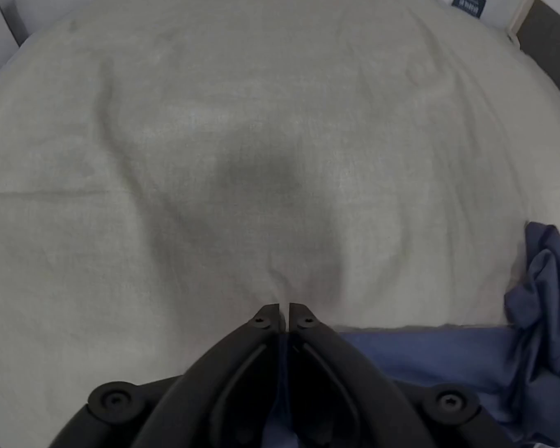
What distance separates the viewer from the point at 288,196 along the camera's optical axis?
138 millimetres

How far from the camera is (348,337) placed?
0.118 meters

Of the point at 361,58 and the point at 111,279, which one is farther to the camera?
the point at 361,58

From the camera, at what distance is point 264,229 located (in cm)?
13.2

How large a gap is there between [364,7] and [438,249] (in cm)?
40.9

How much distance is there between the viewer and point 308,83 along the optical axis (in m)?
0.172

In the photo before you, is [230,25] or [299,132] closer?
[299,132]

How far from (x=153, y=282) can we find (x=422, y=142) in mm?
217

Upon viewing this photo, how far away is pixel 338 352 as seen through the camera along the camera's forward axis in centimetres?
6.9

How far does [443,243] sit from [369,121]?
107 millimetres

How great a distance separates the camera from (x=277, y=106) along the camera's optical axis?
161mm

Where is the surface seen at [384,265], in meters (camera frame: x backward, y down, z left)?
(-0.130, 0.025, -0.062)

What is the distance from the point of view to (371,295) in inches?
4.89

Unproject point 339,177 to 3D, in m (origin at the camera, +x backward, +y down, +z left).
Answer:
(-0.145, -0.029, -0.038)

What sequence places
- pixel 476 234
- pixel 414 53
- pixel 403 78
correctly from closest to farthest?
pixel 476 234 → pixel 403 78 → pixel 414 53

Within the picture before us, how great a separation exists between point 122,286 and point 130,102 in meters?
0.152

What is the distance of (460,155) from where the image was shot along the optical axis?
0.533 feet

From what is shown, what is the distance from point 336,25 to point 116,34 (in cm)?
31.5

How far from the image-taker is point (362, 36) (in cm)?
21.4

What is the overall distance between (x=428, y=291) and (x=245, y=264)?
11.5cm

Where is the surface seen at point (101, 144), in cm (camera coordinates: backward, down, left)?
(-14.3, -6.0, 14.2)

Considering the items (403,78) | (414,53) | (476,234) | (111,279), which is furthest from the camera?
(414,53)

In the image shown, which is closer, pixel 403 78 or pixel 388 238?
pixel 388 238
